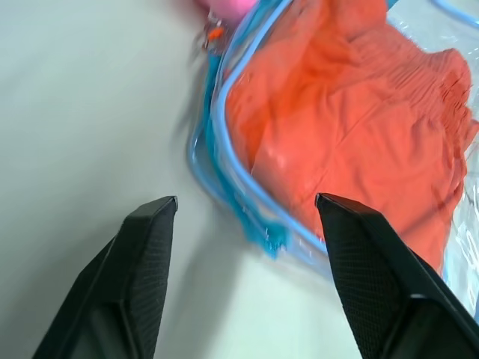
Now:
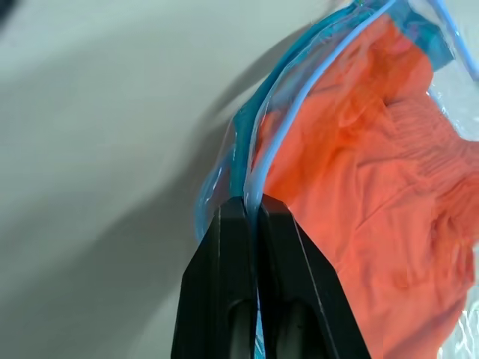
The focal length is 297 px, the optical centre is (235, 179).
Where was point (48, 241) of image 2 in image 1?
out of view
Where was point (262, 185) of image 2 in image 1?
moved
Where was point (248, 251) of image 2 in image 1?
on the gripper
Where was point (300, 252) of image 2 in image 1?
on the gripper
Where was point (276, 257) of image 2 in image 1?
on the gripper
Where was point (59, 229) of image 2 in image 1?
out of view
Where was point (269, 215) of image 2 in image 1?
on the gripper
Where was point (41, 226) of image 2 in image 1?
out of view
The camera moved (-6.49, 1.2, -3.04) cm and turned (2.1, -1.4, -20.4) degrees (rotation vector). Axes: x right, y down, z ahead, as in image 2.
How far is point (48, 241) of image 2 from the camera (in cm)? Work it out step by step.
Same point in image 1: out of view, so can't triangulate
Depth: about 11.4 cm
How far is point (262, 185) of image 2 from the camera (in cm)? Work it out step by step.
Same point in image 1: it moved, so can't triangulate
Depth: about 8.8 cm
